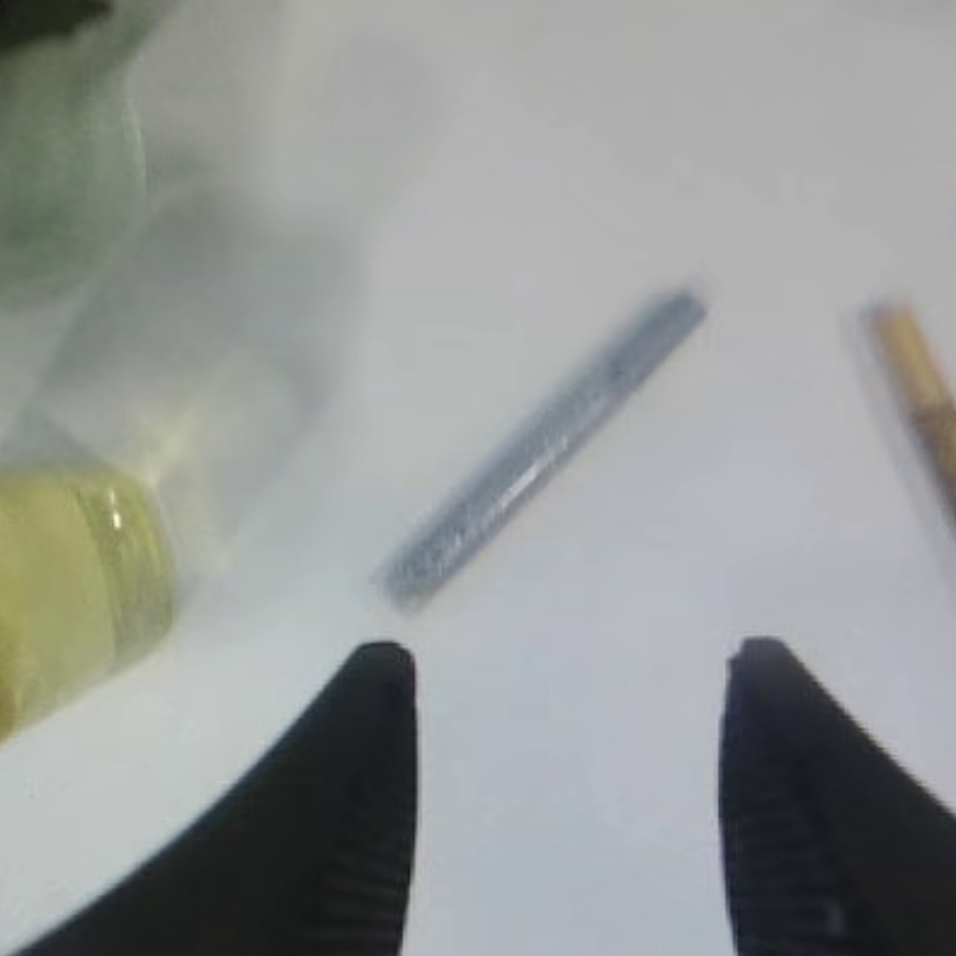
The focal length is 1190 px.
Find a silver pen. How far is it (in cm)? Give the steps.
Position in the image: (544, 447)
Opposite edges: (391, 597), (694, 293)
Span in pixels = √((694 - 391)² + (597 - 293)²) = 429 px
True span ≈ 12.9 cm
Distance = focal length × true span / span in pixels = 1190 × 12.9 / 429 = 35.8 cm
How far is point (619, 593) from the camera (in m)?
0.360
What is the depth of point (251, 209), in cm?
36.1
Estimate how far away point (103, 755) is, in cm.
35.0
